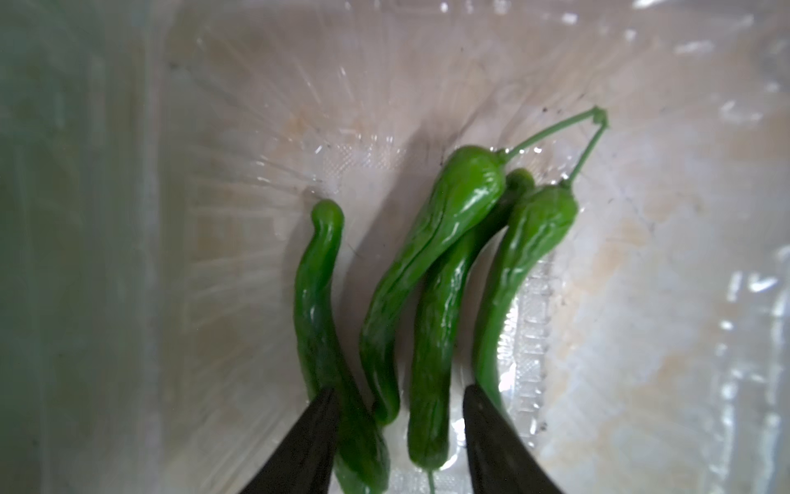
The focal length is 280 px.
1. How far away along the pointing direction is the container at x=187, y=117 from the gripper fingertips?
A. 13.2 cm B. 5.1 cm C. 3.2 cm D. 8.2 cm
B
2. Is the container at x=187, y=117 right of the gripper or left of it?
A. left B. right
A
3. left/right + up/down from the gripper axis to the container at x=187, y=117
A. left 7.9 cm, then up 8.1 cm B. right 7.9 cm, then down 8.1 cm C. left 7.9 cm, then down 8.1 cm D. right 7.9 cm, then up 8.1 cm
A
